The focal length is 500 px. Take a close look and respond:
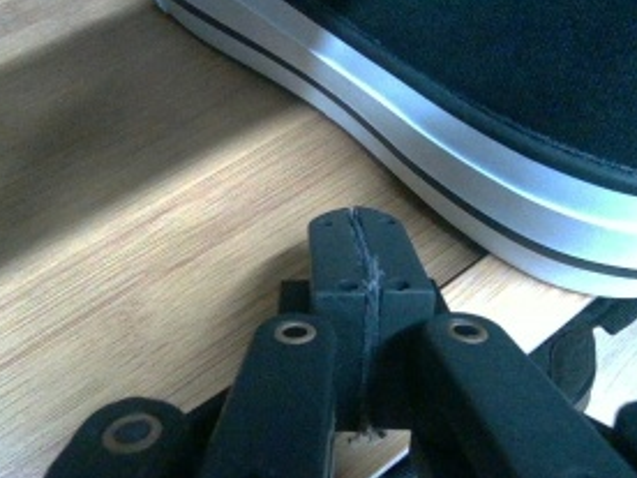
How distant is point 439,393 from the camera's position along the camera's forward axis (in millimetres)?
67

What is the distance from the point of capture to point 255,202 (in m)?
0.126

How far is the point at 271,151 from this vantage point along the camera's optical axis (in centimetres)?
13.4

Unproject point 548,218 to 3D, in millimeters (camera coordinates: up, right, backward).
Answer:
(4, 44, -97)

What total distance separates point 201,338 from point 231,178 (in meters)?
0.043

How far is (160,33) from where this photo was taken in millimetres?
164

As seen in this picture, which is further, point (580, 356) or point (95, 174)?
point (580, 356)

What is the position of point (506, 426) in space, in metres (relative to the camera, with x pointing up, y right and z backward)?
(-0.021, 0.021, -0.056)

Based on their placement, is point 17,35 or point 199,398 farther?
point 17,35

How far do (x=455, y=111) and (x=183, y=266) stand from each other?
0.228ft

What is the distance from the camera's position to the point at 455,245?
0.117 m

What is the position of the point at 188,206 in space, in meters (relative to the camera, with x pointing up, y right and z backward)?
(0.008, -0.033, -0.127)

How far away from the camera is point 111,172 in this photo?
0.134 metres

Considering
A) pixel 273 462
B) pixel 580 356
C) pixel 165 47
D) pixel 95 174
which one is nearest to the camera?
pixel 273 462

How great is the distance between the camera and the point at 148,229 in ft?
0.405

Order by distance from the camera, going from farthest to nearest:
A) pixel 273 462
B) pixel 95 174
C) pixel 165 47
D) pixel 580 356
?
pixel 580 356 > pixel 165 47 > pixel 95 174 > pixel 273 462

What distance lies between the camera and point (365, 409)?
81mm

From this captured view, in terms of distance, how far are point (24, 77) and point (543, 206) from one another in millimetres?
157

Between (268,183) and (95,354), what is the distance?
5.7 centimetres

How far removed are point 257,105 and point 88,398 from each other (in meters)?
0.088

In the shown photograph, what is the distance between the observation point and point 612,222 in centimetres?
9.2

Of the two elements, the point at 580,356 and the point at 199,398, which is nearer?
the point at 199,398

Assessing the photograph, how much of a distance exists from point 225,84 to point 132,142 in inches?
1.27
